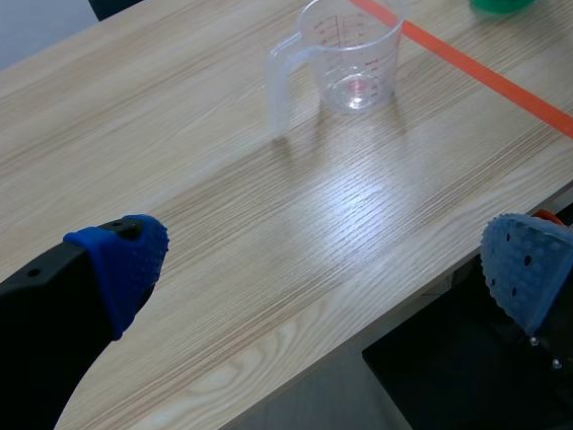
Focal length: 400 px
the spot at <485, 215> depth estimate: 0.307 m
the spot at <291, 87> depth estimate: 0.433 m
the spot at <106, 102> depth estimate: 0.485 m
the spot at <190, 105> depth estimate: 0.451 m
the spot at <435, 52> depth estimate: 0.419 m
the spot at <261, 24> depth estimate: 0.514 m
